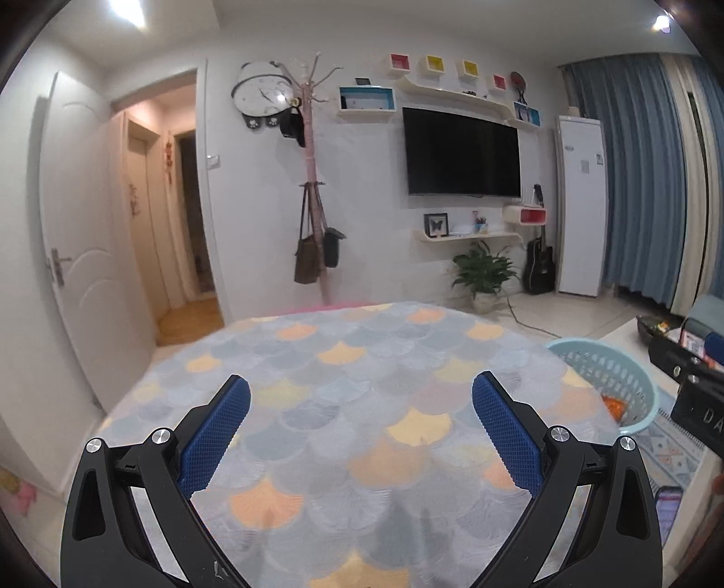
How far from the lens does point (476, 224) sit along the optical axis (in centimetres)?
205.9

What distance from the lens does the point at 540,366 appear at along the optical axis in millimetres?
275

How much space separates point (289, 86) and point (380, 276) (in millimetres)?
1481

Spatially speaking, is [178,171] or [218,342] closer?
[218,342]

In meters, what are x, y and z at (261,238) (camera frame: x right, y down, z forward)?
(-0.655, -0.402, 1.697)

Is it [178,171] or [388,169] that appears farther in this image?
[178,171]

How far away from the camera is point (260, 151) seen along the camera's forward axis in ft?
4.934

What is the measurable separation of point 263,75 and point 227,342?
1806 mm

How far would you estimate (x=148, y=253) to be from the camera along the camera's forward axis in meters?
2.423

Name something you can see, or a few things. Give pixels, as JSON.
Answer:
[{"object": "orange wrapper", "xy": [614, 404]}]

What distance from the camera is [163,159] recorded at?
2309 mm

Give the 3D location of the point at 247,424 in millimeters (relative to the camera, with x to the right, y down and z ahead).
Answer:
(-117, 127, 245)

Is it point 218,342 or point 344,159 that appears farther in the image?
point 344,159

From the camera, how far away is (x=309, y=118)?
51.73 inches

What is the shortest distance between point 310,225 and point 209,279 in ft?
7.525

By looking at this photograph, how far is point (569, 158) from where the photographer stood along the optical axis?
5.817ft

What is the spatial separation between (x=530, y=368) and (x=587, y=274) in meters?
2.656

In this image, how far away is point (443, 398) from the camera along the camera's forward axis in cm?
26.3
